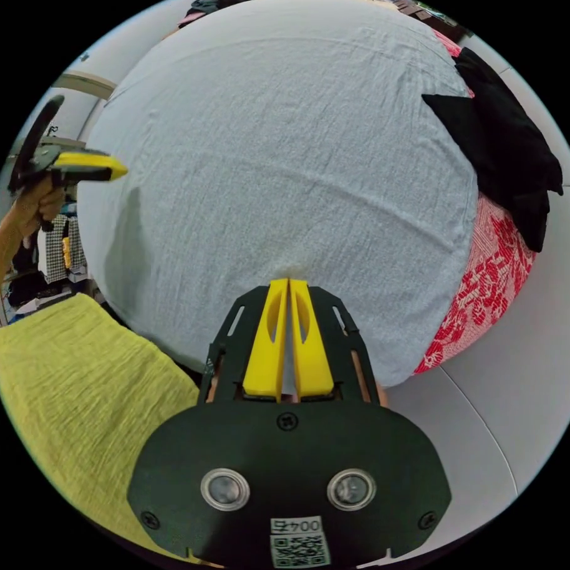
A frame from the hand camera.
The depth of the spot at (407, 294) is 178 mm.
The estimated depth of the spot at (279, 275) from the camera is 199 mm.
The spot at (299, 243) is at a depth of 188 mm.
The distance separating the spot at (299, 243) and the spot at (227, 439) is roughly 179 mm.
The spot at (168, 162) sits 192 mm from the camera.
Straight-line distance, the spot at (407, 294) to the spot at (329, 183): 157 mm.
